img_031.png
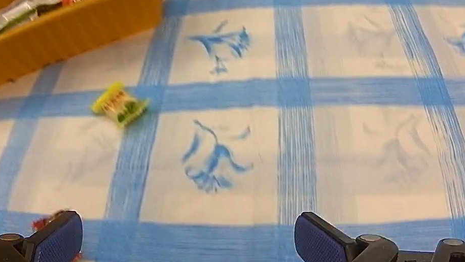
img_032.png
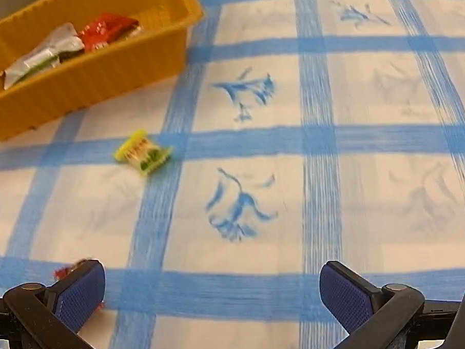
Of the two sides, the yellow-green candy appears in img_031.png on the left.
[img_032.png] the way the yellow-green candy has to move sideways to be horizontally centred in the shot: right.
